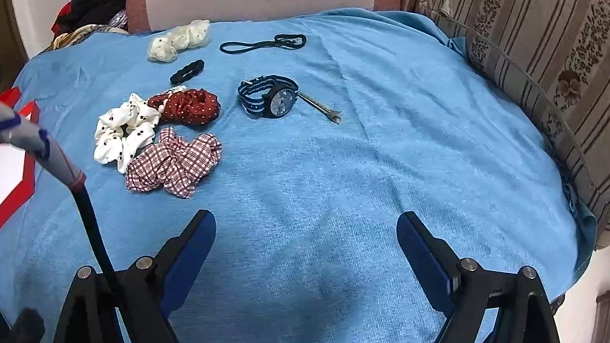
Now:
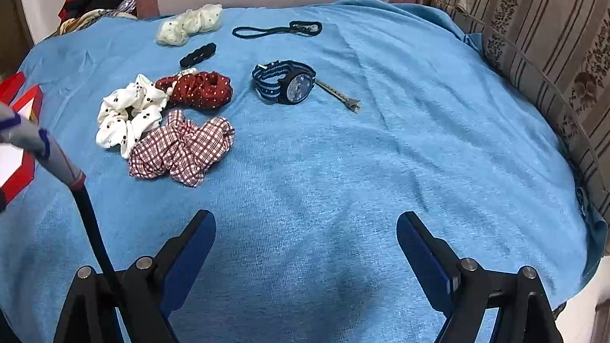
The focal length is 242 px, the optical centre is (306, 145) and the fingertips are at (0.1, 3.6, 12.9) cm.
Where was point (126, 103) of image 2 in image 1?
[121, 121]
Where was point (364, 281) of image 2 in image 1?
[344, 282]
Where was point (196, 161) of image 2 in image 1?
[187, 175]
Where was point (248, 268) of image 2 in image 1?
[238, 271]
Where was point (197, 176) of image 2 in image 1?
[189, 188]
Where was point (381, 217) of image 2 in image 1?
[359, 222]
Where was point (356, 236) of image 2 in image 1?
[335, 240]
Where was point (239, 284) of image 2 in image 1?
[230, 286]
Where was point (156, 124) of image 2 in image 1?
[149, 140]
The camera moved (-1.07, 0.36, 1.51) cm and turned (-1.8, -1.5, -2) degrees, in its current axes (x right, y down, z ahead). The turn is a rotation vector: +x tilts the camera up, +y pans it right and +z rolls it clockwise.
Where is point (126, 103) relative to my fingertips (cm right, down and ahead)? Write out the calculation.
Match in image 1: (121, 121)
Lens distortion: too large to triangulate
Depth ≈ 18.5 cm
Right of the camera ≈ -17.5 cm
Down from the camera ≈ -4.1 cm
From the fingertips = (right, down, depth) − fingertips = (-17.5, -4.1, 18.5) − (0.1, 3.6, 12.9) = (-17.6, -7.7, 5.6) cm
Is that point where the fingertips would close? no
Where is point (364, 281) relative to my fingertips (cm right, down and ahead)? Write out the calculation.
Match in image 1: (344, 282)
Lens distortion: too large to triangulate
Depth ≈ 14.4 cm
Right of the camera ≈ 4.0 cm
Down from the camera ≈ 9.3 cm
From the fingertips = (right, down, depth) − fingertips = (4.0, 9.3, 14.4) − (0.1, 3.6, 12.9) = (3.9, 5.7, 1.5) cm
Is that point where the fingertips would close? no
